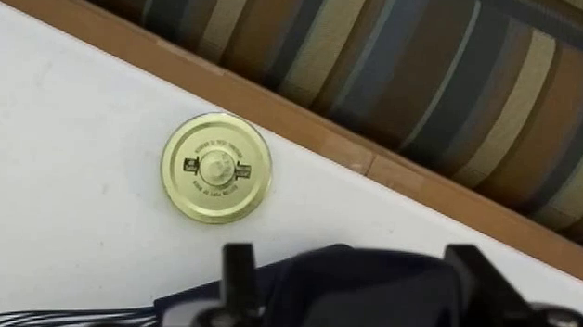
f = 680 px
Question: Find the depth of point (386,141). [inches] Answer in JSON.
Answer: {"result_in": 19.8}

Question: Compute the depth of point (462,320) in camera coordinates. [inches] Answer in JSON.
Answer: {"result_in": 6.3}

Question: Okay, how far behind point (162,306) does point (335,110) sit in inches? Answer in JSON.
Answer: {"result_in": 4.3}

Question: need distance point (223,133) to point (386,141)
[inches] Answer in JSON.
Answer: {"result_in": 5.6}

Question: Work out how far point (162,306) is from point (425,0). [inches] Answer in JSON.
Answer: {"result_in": 11.0}

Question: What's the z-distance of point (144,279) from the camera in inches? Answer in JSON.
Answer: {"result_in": 16.1}

